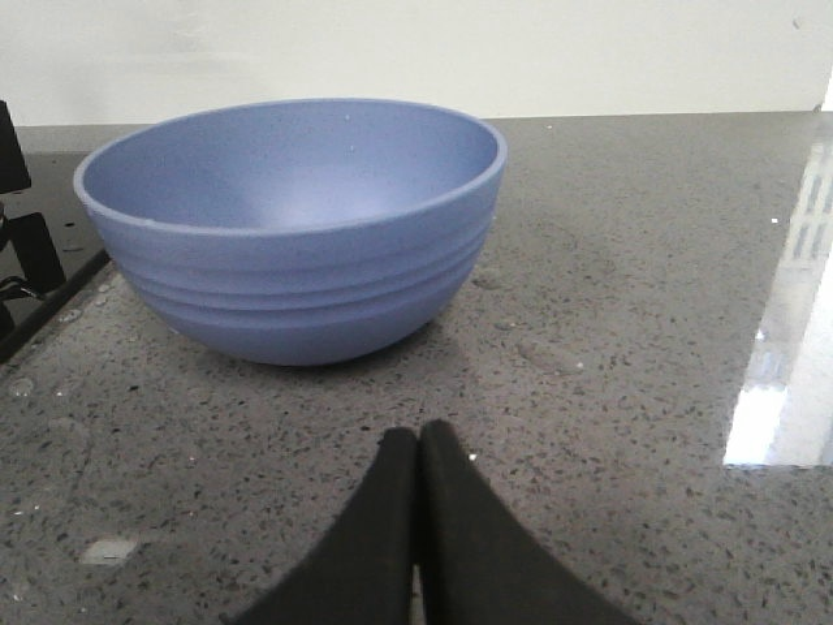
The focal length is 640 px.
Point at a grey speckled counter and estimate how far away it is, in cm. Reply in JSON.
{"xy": [625, 300], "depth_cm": 27.5}
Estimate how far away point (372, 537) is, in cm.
7.8
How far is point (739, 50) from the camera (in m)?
0.517
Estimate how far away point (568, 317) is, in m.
0.263
